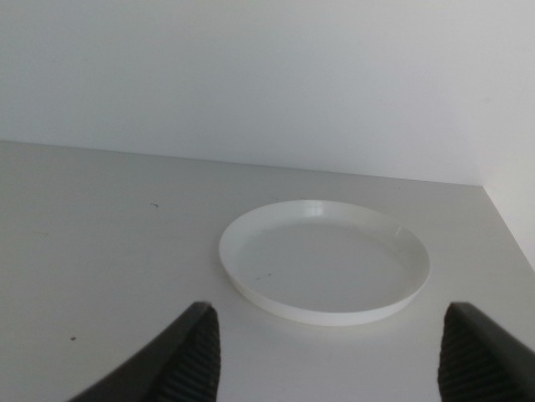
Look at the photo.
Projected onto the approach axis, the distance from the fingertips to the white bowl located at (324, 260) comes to 31.3 centimeters.
